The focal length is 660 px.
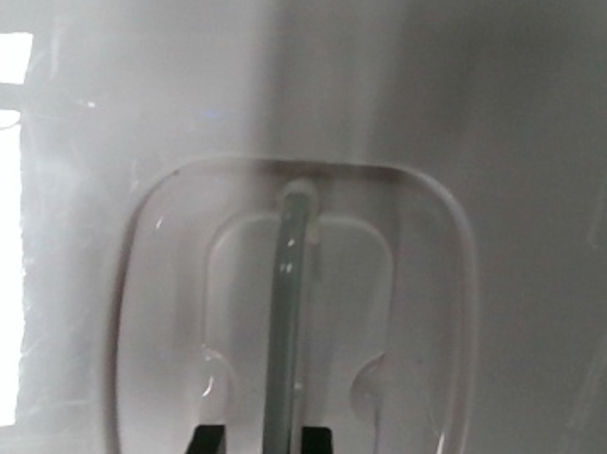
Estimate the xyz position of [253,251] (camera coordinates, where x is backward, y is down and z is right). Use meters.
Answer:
(-0.181, 0.007, -0.014)

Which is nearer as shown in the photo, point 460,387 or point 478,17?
point 478,17

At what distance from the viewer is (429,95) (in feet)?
0.58

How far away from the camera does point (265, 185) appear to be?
177mm

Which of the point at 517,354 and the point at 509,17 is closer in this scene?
the point at 509,17

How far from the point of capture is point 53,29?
0.526 ft

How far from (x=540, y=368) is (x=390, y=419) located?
0.157 ft

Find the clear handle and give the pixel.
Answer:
(289,312)

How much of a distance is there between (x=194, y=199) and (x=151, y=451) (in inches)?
2.97

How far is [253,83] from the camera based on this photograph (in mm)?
169

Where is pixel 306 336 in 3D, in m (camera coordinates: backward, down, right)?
(-0.189, 0.031, 0.001)

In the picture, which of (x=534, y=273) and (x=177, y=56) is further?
(x=534, y=273)

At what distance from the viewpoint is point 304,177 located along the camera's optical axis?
178 millimetres

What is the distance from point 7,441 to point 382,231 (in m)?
0.12

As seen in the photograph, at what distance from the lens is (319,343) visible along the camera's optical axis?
191 millimetres

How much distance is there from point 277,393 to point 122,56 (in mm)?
98

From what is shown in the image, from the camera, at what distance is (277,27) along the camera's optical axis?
16.7 cm

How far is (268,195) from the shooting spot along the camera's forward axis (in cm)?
17.8
